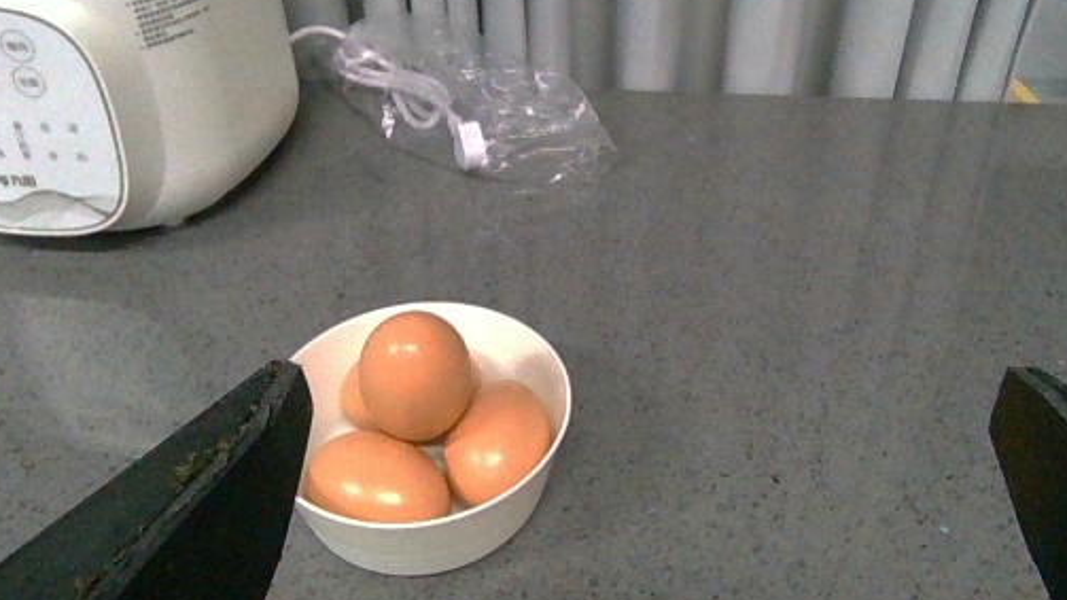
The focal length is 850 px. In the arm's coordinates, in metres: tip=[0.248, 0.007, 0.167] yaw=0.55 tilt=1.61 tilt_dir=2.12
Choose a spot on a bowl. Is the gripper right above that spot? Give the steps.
Bowl: pixel (421, 539)
Where the gripper would land: below the picture
Error right in the picture: about -0.062 m
Error up in the picture: about 0.120 m
Picture right, in the arm's axes = (cos(yaw), sin(yaw)) = (cos(0.55), sin(0.55)) = (0.853, 0.523)
Picture up, in the arm's axes = (-sin(yaw), cos(yaw)) = (-0.523, 0.853)
Move = error right * picture right + error up * picture up = -0.062 * (0.853, 0.523) + 0.120 * (-0.523, 0.853) = (-0.116, 0.070) m
Goal = tip + move = (0.248, 0.007) + (-0.116, 0.070) = (0.132, 0.077) m
Length of the move = sqrt((-0.116)^2 + 0.070^2) = 0.135 m
Lined up (within 0.02 m)? 0.135 >= 0.02, so no
